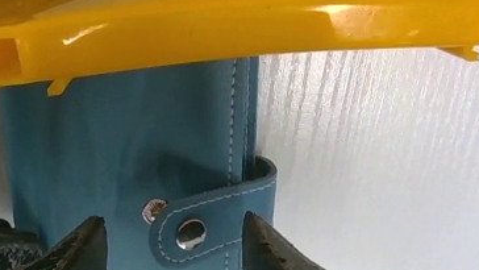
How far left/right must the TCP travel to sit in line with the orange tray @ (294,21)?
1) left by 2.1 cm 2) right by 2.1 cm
2)
